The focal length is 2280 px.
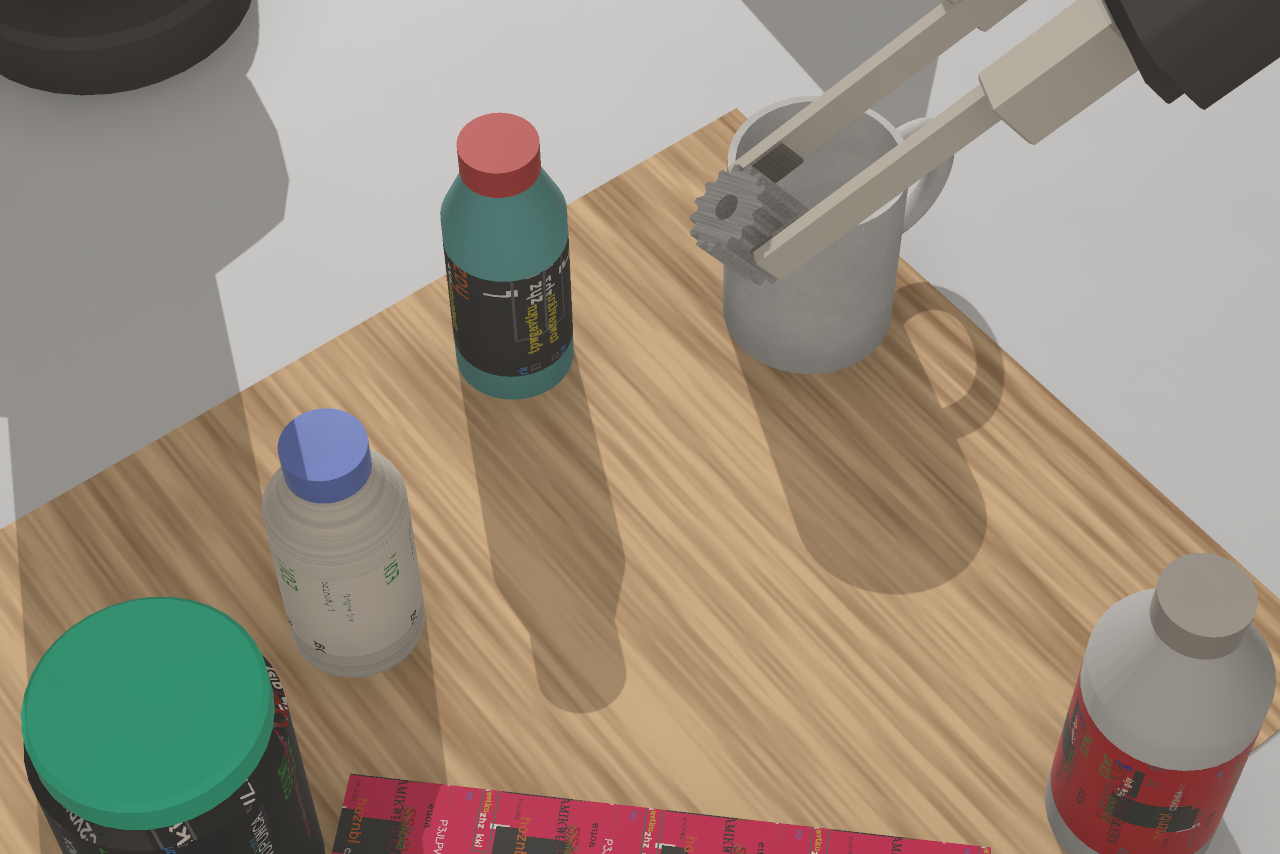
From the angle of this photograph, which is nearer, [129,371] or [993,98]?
[993,98]

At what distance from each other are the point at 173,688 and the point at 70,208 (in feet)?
1.137

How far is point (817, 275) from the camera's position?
0.865 meters

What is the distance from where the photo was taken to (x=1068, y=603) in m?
0.850

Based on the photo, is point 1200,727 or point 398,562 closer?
point 1200,727

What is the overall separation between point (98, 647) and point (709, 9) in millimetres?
473

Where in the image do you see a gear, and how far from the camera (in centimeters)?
(741, 218), 65.6 centimeters

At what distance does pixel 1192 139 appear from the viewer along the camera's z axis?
99.0cm

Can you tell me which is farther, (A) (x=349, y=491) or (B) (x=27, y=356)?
(B) (x=27, y=356)

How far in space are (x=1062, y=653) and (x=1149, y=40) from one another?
1.051 feet

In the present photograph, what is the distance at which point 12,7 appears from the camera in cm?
99.3

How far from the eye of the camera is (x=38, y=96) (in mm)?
1010

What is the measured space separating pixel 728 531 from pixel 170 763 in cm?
26.9

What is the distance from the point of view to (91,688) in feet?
2.254

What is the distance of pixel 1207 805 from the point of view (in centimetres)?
74.1

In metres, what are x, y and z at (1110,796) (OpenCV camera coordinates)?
(0.153, 0.120, 0.743)

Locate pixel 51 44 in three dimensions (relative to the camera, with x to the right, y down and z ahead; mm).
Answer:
(-253, -165, 983)

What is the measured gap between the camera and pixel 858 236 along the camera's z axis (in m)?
0.851
